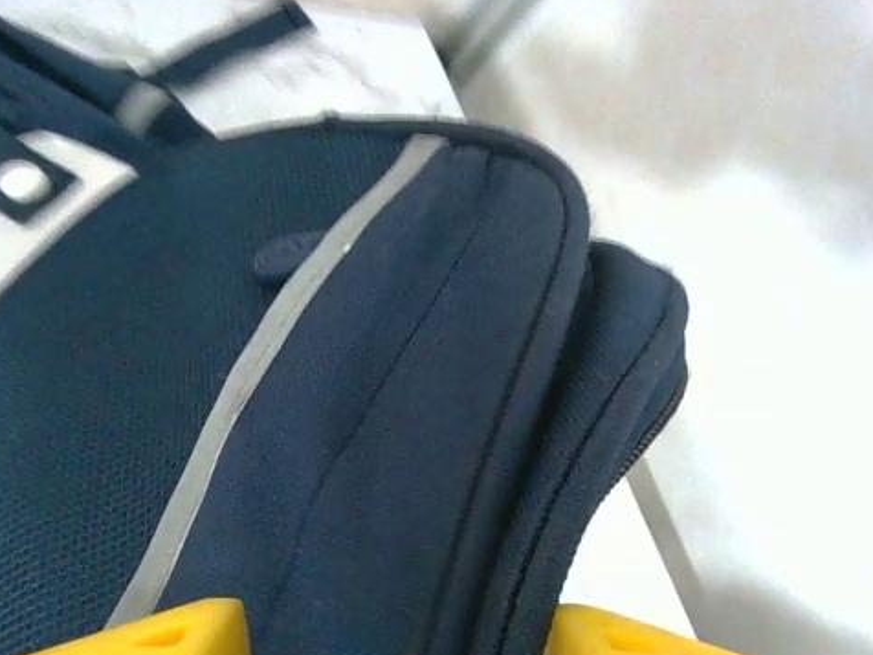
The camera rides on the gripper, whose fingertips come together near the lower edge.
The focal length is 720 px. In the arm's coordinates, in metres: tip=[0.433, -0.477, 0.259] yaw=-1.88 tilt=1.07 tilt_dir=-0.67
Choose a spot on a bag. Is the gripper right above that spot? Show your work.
Bag: at (327, 373)
Where the gripper would land: (329, 653)
Offset right in the picture ≈ 0.000 m
Offset up in the picture ≈ 0.052 m
Picture right, in the arm's axes = (cos(yaw), sin(yaw)) = (cos(-1.88), sin(-1.88)) = (-0.304, -0.953)
Picture up, in the arm's axes = (-sin(yaw), cos(yaw)) = (0.953, -0.304)
Move = offset right × picture right + offset up × picture up = 0.000 × (-0.304, -0.953) + 0.052 × (0.953, -0.304) = (0.050, -0.016) m
Goal = tip + move = (0.433, -0.477) + (0.050, -0.016) = (0.483, -0.493) m
Distance to move = √(0.050² + (-0.016)²) = 0.052 m
Lined up (within 0.02 m)? 0.052 ≥ 0.02, so no
